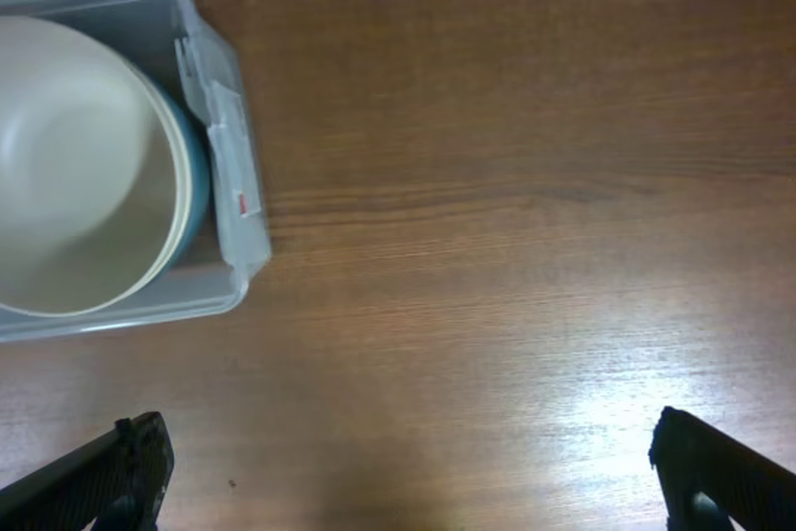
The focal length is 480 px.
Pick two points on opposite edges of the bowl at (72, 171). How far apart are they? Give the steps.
Real span ≈ 16.4 cm
Edges: (71, 30), (71, 314)
Apparent span = 314 - 30 = 284 px
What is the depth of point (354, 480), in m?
0.417
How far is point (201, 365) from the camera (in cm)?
39.8
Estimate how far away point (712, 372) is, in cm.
39.0
